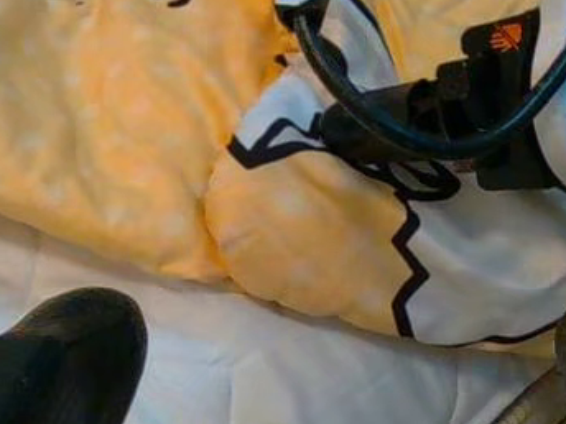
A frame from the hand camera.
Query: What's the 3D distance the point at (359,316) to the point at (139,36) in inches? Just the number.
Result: 8
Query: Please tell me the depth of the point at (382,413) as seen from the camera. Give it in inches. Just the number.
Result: 11
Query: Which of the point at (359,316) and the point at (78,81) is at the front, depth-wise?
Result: point at (359,316)
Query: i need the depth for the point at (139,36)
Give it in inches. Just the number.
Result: 15
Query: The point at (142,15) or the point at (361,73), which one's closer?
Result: point at (361,73)
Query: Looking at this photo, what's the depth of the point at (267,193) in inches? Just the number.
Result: 11
